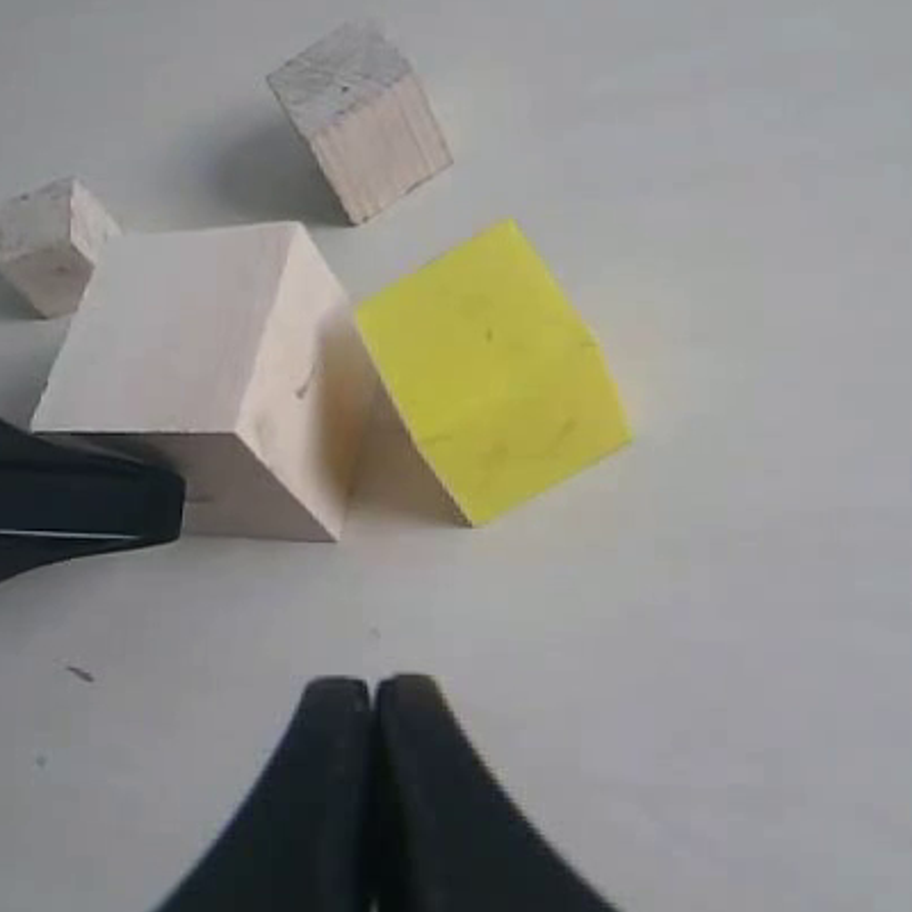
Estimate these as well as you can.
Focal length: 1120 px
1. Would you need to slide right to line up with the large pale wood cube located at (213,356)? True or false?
False.
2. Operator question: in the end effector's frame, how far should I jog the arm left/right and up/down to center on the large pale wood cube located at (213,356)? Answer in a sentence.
The gripper should go 4.4 centimeters to the left and 2.2 centimeters down.
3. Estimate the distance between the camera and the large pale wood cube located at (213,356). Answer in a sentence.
I'd say 35.3 centimeters.
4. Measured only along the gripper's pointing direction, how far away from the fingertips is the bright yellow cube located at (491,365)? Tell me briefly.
22.1 centimeters ahead.
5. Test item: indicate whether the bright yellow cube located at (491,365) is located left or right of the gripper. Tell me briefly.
Looks like right.
